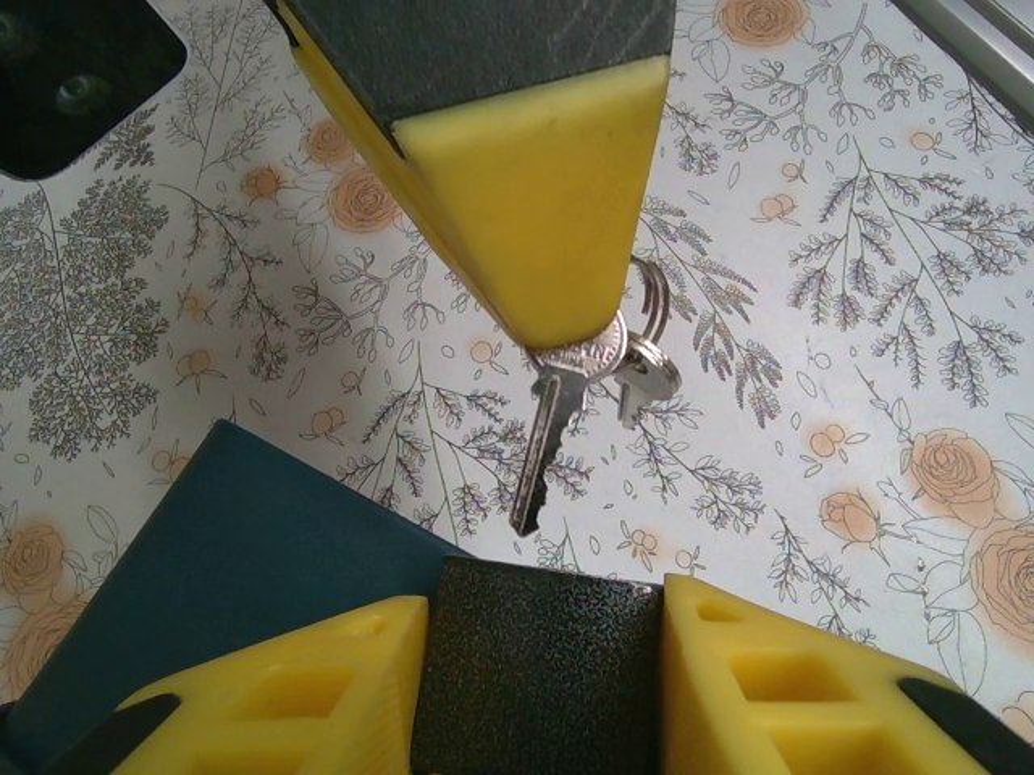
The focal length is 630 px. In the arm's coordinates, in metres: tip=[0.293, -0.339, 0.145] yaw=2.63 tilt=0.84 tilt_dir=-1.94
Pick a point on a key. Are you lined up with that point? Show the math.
Key: at (587, 362)
Going straight down, the gripper lands at: (534, 618)
Offset right in the image ≈ 0.010 m
Offset up in the image ≈ 0.037 m
Image right, in the arm's axes = (cos(yaw), sin(yaw)) = (cos(2.63), sin(2.63)) = (-0.872, 0.490)
Image up, in the arm's axes = (-sin(yaw), cos(yaw)) = (-0.490, -0.872)
Move = offset right * image right + offset up * image up = 0.010 * (-0.872, 0.490) + 0.037 * (-0.490, -0.872) = (-0.027, -0.027) m
New position = tip + move = (0.293, -0.339) + (-0.027, -0.027) = (0.266, -0.366) m
Length of the move = sqrt((-0.027)^2 + (-0.027)^2) = 0.038 m
Lined up (within 0.02 m)? 0.038 >= 0.02, so no
